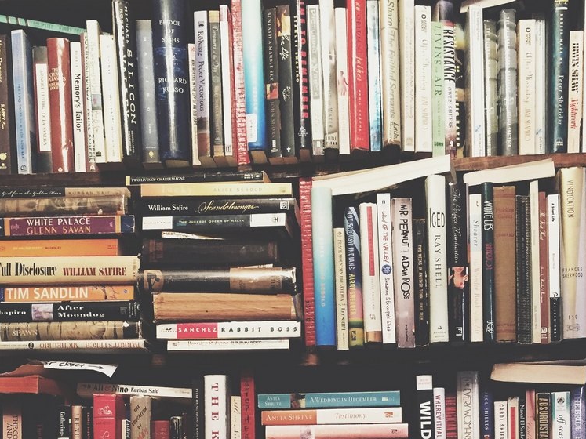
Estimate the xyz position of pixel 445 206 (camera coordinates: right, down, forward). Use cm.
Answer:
(26, -2, 120)

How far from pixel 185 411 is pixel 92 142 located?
0.51 metres

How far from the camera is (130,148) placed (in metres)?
1.21

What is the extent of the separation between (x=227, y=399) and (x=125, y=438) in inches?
7.4

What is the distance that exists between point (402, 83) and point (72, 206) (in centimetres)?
60

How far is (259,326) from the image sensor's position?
117 cm

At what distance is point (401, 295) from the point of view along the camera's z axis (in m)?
1.20

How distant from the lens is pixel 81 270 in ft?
3.92

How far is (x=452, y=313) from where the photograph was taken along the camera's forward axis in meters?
1.19

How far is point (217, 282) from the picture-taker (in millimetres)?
1193

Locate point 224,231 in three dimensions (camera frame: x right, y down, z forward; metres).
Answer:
(-0.12, 0.02, 1.21)

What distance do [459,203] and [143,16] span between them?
675 mm

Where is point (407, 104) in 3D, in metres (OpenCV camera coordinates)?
(0.19, -0.20, 1.21)

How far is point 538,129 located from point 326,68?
379 millimetres

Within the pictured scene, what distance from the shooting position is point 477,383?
4.03 ft

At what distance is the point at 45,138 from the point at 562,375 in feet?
3.25

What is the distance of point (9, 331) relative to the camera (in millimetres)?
1183

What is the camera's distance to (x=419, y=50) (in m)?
1.22
